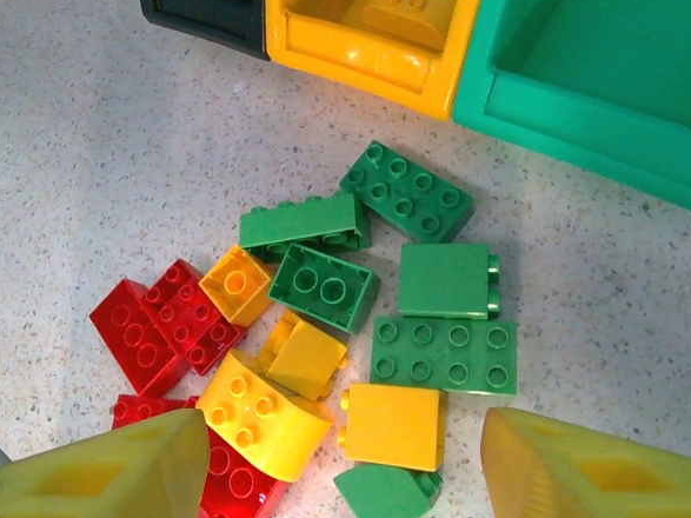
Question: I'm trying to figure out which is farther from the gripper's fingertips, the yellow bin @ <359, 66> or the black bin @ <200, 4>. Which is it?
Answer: the black bin

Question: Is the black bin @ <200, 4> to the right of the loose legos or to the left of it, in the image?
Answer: left

